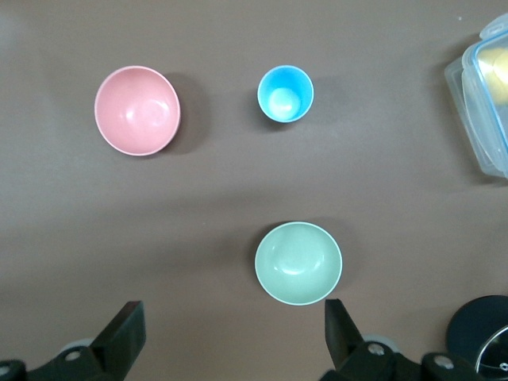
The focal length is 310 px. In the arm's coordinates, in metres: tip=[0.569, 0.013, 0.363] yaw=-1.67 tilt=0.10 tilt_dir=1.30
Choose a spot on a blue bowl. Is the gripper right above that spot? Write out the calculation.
Blue bowl: pixel (284, 89)
Going straight down, the gripper lands at: (268, 205)
Gap right in the image: about 0.027 m
Gap up in the image: about 0.190 m
Image right, in the arm's axes = (cos(yaw), sin(yaw)) = (cos(-1.67), sin(-1.67)) = (-0.099, -0.995)
Image up, in the arm's axes = (-sin(yaw), cos(yaw)) = (0.995, -0.099)
Move = gap right * image right + gap up * image up = 0.027 * (-0.099, -0.995) + 0.190 * (0.995, -0.099) = (0.186, -0.046) m
New position = tip + move = (0.569, 0.013) + (0.186, -0.046) = (0.755, -0.033) m
Length of the move = sqrt(0.186^2 + (-0.046)^2) = 0.192 m
Lined up (within 0.02 m)? 0.192 >= 0.02, so no
